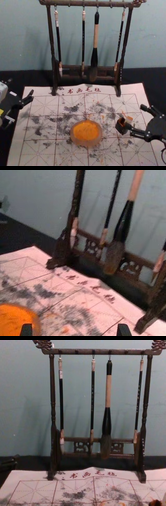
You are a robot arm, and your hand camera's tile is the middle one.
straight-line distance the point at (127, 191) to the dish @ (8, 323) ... 40 cm
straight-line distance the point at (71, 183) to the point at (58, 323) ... 43 cm
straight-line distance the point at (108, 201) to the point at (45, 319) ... 35 cm
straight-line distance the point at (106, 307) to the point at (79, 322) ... 7 cm
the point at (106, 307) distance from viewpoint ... 39 cm
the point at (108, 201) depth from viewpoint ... 55 cm
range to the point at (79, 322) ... 33 cm
